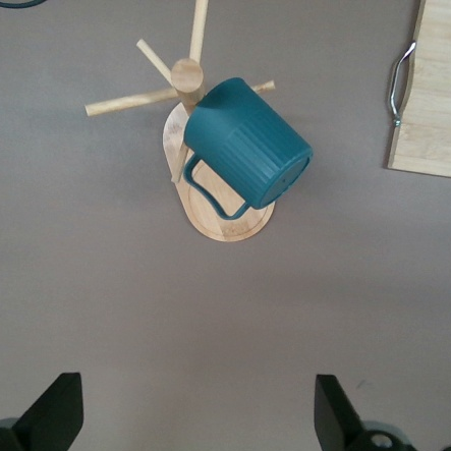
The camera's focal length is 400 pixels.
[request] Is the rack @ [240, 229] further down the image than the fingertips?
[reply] No.
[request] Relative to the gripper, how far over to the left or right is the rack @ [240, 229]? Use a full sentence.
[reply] The lateral move that lines the hand up with the rack @ [240, 229] is 3.6 cm to the right.
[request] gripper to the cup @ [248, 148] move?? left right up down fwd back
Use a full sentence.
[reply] I can touch the cup @ [248, 148] with my fingertips by moving 3.2 cm to the right, 13.3 cm up and 18.8 cm forward.
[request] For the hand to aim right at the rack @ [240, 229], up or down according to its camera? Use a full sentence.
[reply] Per the wrist feed, pointing the jaws at the rack @ [240, 229] needs a move up.
